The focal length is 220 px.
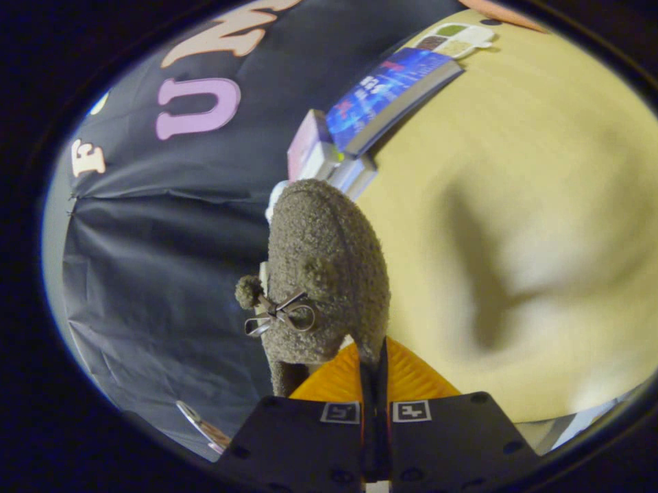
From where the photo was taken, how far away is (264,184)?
0.96 meters

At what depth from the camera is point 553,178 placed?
123 mm

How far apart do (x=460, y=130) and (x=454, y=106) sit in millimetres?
51

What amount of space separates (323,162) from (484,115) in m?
0.26

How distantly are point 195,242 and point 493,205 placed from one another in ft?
3.14

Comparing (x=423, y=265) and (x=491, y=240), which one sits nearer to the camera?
(x=491, y=240)

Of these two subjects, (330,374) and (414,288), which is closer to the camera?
(330,374)

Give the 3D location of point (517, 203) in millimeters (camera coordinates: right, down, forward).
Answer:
(185, -55, 164)

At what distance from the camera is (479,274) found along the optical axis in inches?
8.07

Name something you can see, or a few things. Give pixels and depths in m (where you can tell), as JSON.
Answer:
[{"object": "grey-brown fuzzy fabric shoe", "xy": [327, 274]}, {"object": "pale yellow wooden desk", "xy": [536, 171], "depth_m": 0.139}, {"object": "blue glossy cover", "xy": [388, 96], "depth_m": 0.255}, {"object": "metal scissor-shaped charm", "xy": [279, 315]}, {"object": "black cloth wall", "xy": [159, 260]}]

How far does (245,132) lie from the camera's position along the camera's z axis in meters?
0.67

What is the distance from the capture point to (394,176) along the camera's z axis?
323 millimetres

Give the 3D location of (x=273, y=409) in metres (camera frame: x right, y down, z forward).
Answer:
(-0.026, 0.069, 0.062)

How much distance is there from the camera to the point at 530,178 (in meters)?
0.15

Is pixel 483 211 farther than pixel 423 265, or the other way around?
pixel 423 265

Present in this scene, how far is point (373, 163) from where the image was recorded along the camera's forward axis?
1.199ft

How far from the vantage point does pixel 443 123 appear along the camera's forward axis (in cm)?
23.1

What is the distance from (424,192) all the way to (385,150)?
127 millimetres
